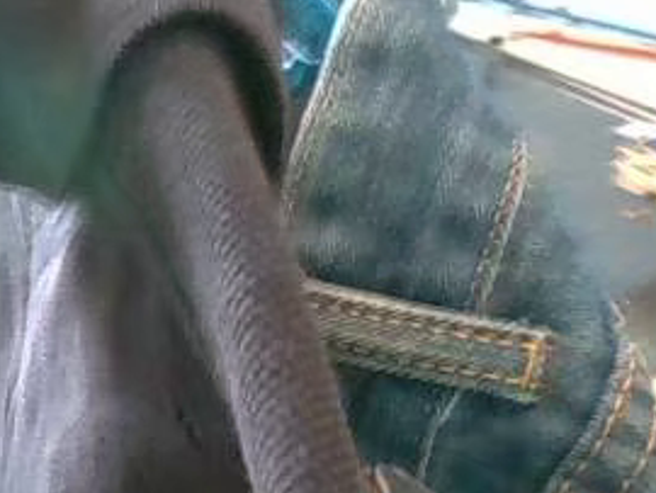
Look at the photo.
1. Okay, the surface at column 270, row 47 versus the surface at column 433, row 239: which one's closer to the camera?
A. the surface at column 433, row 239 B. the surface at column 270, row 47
B
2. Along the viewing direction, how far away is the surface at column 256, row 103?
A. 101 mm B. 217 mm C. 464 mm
A
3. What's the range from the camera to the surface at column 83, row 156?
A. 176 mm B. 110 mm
B
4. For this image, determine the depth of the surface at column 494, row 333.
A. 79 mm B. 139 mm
B
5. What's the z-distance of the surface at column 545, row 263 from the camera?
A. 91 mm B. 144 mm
B
